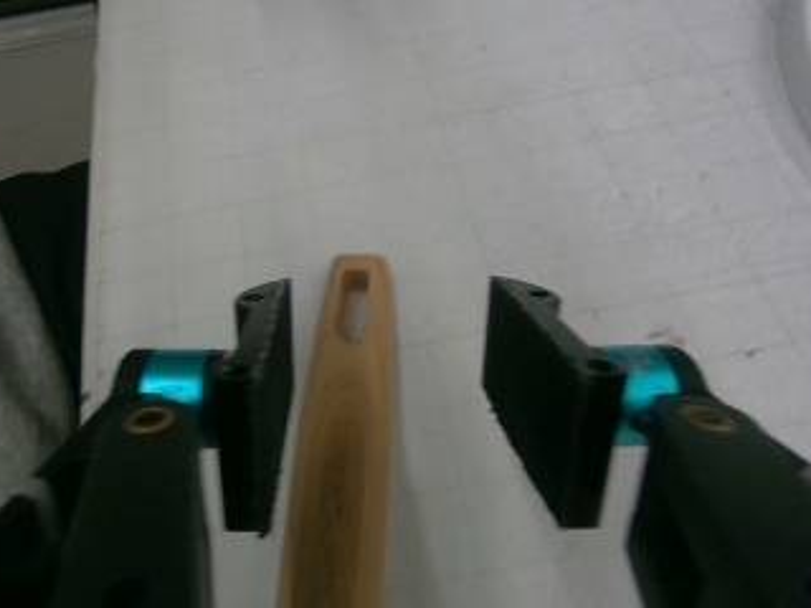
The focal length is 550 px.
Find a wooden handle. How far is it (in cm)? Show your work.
Position in the image: (335, 523)
Endpoints: (300, 430), (391, 436)
Size in the image = sqrt((391 - 300)**2 + (436 - 430)**2) = 91 px
Actual size ~ 2.2 cm
Distance = focal length * actual size / size in the image = 550 * 2.2 / 91 = 13.3 cm
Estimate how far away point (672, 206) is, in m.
0.17
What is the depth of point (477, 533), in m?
0.13
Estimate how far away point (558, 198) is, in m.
0.17
